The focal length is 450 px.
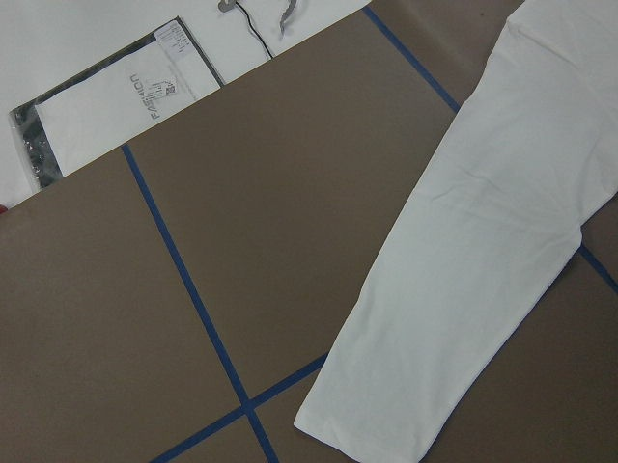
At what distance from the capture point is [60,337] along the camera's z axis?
1.787 ft

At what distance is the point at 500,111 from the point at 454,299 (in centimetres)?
25.1

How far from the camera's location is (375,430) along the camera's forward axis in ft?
1.51

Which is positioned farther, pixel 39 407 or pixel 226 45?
pixel 226 45

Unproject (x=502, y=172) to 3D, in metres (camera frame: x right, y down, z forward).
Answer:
(0.230, -0.074, 0.536)

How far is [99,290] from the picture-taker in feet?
1.83

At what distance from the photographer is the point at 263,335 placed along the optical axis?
511 millimetres

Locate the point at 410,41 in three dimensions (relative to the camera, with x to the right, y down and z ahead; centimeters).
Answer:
(14.0, -26.7, 62.2)

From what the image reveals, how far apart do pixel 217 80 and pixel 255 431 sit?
1.879 ft

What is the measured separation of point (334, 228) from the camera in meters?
0.54

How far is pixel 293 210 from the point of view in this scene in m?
0.56

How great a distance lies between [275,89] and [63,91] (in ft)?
1.47

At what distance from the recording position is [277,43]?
31.03 inches

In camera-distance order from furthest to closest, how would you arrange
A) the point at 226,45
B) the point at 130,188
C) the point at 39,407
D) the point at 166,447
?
the point at 226,45 > the point at 130,188 > the point at 39,407 > the point at 166,447

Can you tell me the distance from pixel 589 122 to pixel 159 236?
54.8cm

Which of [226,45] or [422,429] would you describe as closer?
[422,429]

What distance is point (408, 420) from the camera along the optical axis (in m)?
0.46

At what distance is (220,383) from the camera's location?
1.638ft

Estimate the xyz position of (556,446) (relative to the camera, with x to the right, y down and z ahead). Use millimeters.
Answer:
(239, 205, 431)

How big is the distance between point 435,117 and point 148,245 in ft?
1.32

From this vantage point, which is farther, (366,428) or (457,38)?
(457,38)

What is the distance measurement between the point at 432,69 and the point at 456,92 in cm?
4.7

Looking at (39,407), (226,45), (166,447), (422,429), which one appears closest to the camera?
(422,429)
